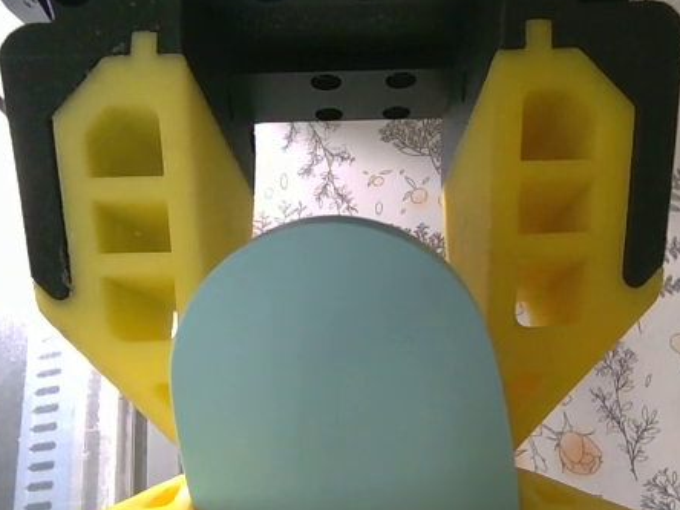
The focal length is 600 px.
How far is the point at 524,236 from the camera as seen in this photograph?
0.275ft

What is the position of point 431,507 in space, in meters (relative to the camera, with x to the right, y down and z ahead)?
(0.010, 0.028, 0.066)

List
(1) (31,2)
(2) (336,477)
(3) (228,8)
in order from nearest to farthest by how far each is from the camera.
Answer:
(2) (336,477) < (3) (228,8) < (1) (31,2)

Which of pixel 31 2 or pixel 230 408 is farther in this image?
pixel 31 2

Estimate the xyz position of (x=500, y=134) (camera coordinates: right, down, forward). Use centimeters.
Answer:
(2.2, -1.7, 8.2)

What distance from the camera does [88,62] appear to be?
83 millimetres

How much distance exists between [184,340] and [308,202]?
0.914 feet

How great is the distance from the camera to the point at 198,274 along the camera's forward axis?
85 mm

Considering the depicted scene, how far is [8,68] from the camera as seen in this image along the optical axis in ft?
0.272

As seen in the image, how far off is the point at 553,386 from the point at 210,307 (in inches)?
1.98

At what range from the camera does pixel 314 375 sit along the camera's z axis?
0.068m

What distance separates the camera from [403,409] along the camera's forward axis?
0.218 feet

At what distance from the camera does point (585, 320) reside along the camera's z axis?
0.084 m

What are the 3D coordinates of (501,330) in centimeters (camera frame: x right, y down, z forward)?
(2.3, 1.1, 8.5)

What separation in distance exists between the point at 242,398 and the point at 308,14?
0.065 meters

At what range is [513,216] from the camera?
0.274ft

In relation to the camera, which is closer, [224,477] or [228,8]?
[224,477]

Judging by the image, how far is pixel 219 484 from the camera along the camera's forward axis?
0.070 meters

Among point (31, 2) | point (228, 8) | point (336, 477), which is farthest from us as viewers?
point (31, 2)

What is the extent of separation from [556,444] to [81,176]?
23.8cm

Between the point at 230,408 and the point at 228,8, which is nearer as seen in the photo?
the point at 230,408

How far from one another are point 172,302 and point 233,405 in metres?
0.032

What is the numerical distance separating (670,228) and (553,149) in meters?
0.221
